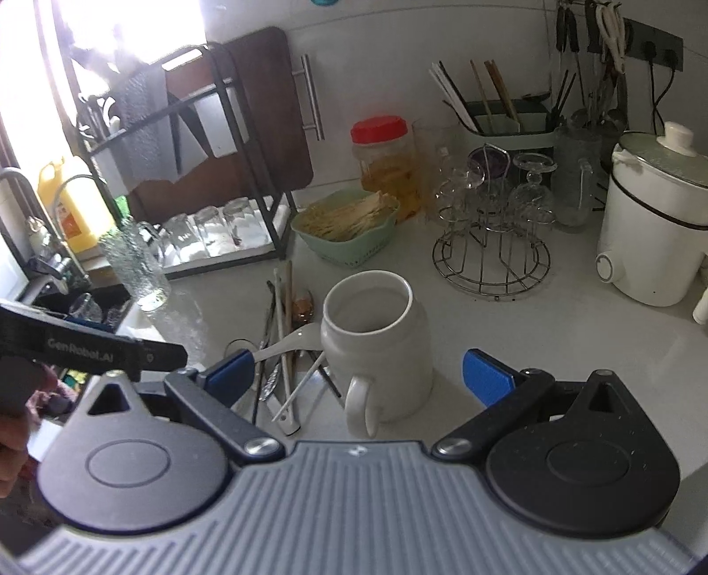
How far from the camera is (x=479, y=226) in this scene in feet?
1.599

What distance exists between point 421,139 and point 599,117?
13.40 inches

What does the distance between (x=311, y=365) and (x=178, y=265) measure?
0.374 meters

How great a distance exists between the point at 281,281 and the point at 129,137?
0.350m

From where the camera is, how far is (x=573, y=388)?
7.8cm

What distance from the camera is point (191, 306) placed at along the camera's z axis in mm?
484

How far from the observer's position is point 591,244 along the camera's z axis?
413mm

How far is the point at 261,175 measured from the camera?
0.525 m

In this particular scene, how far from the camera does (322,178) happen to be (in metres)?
0.618

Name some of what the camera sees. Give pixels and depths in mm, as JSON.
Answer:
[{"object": "white mug", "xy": [376, 340], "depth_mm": 220}]

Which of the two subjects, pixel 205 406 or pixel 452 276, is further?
pixel 452 276

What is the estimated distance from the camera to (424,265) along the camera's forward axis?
0.453 m

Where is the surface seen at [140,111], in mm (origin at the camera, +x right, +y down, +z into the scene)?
(-329, -243, 369)

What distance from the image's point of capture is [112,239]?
42.3 cm

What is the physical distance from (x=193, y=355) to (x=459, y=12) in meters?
0.682

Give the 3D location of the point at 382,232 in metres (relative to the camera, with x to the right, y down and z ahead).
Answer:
(0.034, -0.056, 0.460)

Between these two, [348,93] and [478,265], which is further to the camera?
[348,93]

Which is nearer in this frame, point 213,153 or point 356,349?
point 356,349
